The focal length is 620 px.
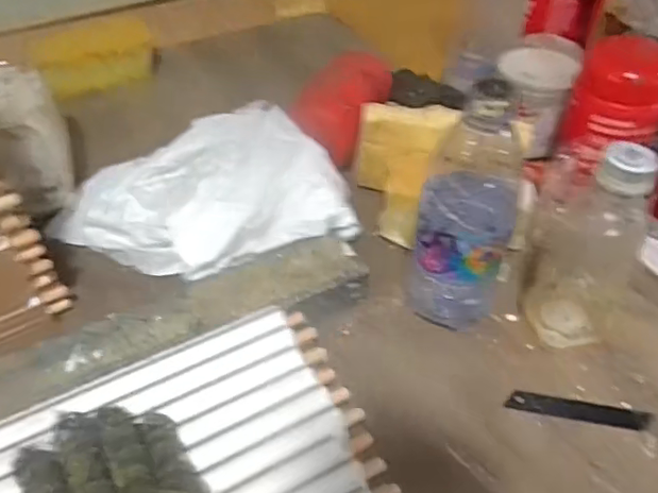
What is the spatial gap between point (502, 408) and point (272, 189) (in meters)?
0.238

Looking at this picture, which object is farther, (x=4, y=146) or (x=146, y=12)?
(x=146, y=12)

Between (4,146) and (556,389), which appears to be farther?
(4,146)

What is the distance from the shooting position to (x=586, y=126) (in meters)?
0.570

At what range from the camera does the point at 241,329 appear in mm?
436

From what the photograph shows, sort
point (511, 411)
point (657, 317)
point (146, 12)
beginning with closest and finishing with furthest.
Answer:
point (511, 411) → point (657, 317) → point (146, 12)

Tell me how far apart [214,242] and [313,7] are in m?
0.514

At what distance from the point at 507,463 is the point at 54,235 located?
0.412 m

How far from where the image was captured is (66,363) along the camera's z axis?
0.416 metres

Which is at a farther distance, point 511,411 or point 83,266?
point 83,266

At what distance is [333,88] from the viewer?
1.975 ft

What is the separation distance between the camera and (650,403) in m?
0.438

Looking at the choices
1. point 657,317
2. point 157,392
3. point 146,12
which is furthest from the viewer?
point 146,12

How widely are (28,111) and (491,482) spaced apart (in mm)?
455

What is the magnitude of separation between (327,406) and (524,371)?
0.163m

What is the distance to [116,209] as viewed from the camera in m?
0.514

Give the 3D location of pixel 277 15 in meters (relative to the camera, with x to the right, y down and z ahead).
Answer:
(-0.070, -0.317, 0.854)

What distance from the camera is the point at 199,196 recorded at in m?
0.488

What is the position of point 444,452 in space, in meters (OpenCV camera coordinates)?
(0.077, 0.136, 0.412)

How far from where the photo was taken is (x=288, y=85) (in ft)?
2.341

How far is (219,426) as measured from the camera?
38.4 centimetres

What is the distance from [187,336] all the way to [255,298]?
0.186 feet

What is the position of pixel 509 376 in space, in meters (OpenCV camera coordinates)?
(0.133, 0.096, 0.458)
